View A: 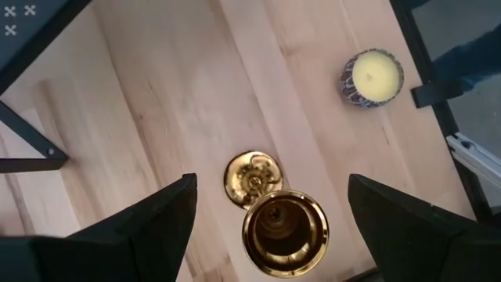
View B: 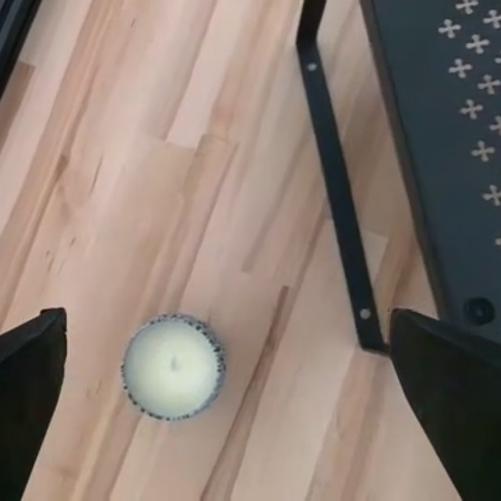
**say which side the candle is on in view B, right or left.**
left

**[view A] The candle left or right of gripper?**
right

